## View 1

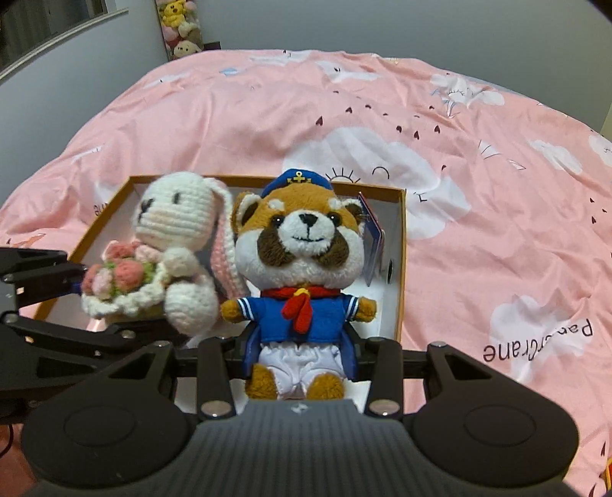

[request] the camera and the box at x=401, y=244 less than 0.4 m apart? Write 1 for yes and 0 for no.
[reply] 1
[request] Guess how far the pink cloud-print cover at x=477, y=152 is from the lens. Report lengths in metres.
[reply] 0.365 m
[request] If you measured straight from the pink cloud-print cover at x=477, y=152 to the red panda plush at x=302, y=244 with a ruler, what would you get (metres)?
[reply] 0.401 m
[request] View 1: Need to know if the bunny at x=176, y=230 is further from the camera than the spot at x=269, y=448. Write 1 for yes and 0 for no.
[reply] 1
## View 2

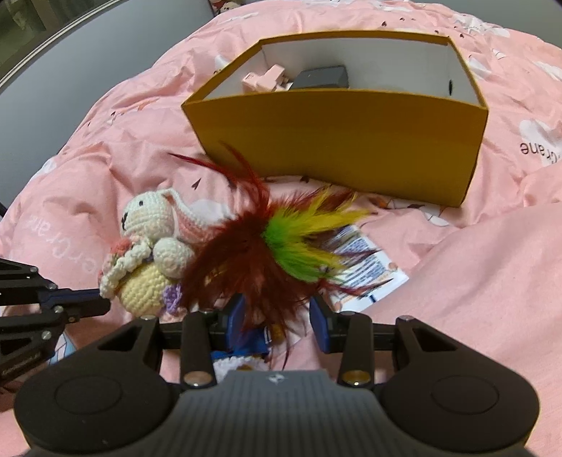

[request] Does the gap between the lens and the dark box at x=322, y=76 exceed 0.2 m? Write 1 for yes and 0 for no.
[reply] 1
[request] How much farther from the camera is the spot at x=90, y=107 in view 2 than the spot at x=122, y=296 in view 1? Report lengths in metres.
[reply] 0.924 m
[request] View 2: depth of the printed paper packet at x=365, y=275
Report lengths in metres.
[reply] 0.193 m
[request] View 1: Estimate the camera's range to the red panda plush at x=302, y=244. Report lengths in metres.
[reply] 0.121 m
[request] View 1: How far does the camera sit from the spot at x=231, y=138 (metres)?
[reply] 0.361 m
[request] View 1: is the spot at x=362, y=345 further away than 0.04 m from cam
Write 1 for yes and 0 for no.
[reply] 1
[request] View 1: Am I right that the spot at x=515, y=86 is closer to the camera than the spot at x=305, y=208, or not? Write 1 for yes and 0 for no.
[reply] 0
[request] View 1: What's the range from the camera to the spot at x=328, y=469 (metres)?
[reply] 0.040 m
